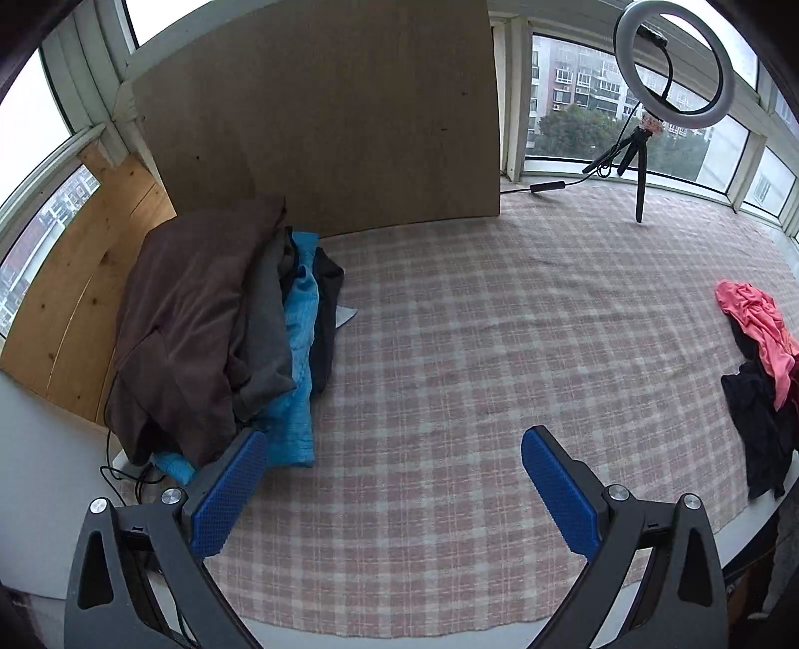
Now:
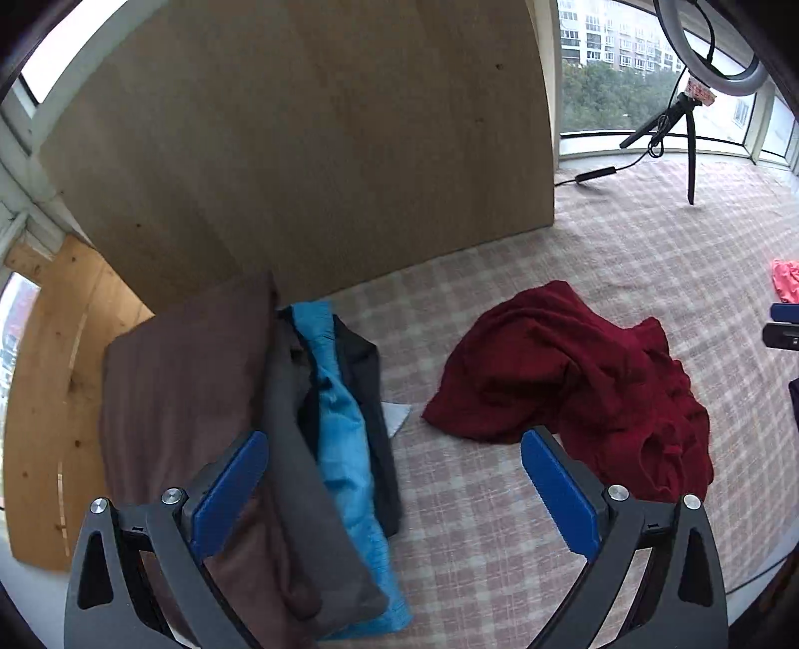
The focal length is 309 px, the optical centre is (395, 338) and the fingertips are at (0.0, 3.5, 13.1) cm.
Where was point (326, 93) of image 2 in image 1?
[340, 90]
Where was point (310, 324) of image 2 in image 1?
[301, 244]
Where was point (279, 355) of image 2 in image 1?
[276, 243]
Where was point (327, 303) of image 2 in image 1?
[316, 235]
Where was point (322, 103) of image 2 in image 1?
[337, 96]
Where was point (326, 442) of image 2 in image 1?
[291, 303]
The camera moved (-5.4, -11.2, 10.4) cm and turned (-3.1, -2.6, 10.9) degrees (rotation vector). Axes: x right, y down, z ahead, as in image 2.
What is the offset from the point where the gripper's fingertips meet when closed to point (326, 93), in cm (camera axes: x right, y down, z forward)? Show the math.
In image 1: (340, 90)
Lens distortion: too large to triangulate
Depth by eye: about 19.5 cm
Right of the camera: about -5.8 cm
Down from the camera: about -20.8 cm
Offset = (right, down, depth) - fingertips = (-5.8, -20.8, 19.5) - (0.0, 3.5, 13.1) = (-5.8, -24.3, 6.4) cm
Between the fingers? no
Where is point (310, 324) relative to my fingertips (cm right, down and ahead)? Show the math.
In image 1: (301, 244)
Lens distortion: too large to triangulate
Depth by eye: about 28.5 cm
Right of the camera: about -8.1 cm
Down from the camera: about -1.3 cm
Offset = (right, down, depth) - fingertips = (-8.1, -1.3, 28.5) - (0.0, 3.5, 13.1) = (-8.1, -4.8, 15.4) cm
Between the fingers? no
